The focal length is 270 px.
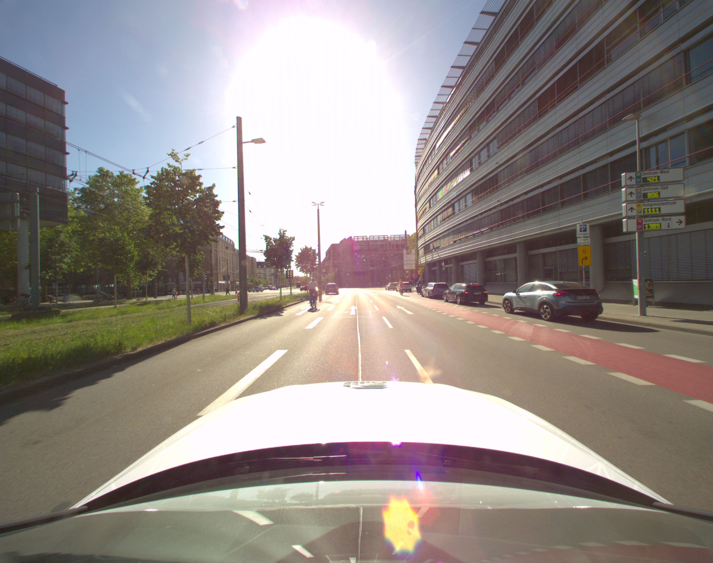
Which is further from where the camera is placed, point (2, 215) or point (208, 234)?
point (2, 215)

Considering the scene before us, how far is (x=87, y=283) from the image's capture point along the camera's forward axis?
74935 millimetres

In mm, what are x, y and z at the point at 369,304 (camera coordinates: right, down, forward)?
(537, 1701, 18594)

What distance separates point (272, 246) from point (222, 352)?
15.2m

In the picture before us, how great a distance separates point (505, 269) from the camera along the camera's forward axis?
80.1 ft

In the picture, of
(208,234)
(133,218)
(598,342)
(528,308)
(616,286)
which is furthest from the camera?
(133,218)

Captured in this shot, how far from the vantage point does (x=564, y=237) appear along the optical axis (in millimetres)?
18251

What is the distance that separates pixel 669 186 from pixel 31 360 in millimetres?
18294

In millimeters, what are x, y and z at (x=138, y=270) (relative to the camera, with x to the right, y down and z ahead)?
(-31860, -1339, 38147)

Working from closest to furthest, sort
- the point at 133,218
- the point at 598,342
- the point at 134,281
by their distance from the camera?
the point at 598,342, the point at 133,218, the point at 134,281

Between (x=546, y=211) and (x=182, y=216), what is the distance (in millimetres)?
20799

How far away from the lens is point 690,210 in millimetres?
11827

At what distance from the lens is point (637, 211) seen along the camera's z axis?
9781 mm

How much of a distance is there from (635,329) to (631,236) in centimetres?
916

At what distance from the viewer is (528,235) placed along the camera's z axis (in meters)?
19.9

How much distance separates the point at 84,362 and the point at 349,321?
288 inches

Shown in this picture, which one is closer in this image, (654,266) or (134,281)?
(654,266)

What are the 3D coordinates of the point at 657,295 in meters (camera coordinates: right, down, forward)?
(13.83, 0.71, 12.47)

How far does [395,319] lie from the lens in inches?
433

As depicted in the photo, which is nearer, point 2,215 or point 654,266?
point 654,266

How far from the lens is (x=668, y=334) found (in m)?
7.19

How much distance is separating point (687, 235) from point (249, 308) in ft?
66.7

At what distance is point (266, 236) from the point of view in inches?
794
